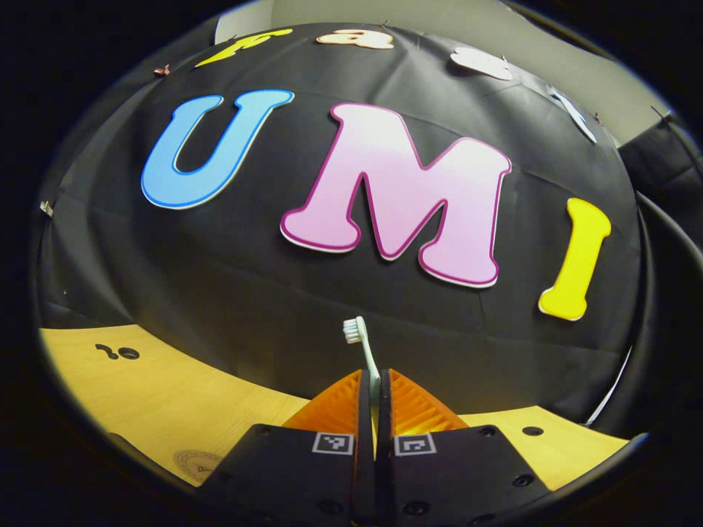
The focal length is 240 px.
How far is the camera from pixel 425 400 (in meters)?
0.09

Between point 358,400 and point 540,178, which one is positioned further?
point 540,178

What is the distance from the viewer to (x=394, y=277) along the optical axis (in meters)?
0.34

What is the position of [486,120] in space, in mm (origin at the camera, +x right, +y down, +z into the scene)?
(276, -358, 351)

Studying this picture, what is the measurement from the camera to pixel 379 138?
0.35 metres

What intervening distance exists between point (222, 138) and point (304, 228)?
27.4 centimetres

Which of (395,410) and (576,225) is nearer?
(395,410)

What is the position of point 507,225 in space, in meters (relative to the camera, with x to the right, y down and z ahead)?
(0.276, -0.080, 0.346)

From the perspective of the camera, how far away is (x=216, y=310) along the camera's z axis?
35.4 centimetres

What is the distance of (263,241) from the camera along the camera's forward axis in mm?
344

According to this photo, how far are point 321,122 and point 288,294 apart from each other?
0.34m

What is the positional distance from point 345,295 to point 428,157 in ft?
0.97

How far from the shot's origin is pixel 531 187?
35.0cm

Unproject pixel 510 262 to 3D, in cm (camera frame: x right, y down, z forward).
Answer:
(27.7, -0.4, 34.4)

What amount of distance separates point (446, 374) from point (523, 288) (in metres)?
0.23

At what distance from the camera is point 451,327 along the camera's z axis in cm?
34.1

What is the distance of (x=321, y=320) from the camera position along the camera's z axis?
348 millimetres

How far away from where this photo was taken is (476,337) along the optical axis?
1.116 feet

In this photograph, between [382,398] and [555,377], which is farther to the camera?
[555,377]

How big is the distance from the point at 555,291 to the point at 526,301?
0.09 meters

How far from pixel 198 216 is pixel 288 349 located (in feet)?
0.99
